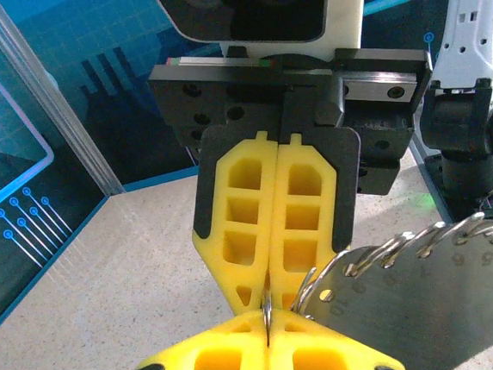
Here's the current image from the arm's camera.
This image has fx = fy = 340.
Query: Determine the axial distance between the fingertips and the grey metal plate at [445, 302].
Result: 0.012m.
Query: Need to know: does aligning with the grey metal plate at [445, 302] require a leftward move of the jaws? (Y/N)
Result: N.
